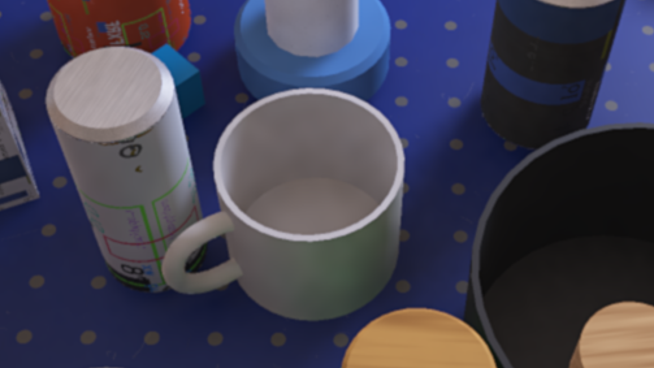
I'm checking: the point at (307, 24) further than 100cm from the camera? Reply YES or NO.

NO

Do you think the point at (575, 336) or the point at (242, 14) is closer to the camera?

The point at (575, 336)

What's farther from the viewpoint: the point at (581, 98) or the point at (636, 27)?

The point at (636, 27)

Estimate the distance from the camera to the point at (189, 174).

48.6cm

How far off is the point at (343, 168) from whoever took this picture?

55.8cm

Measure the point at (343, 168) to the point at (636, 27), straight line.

22.4cm

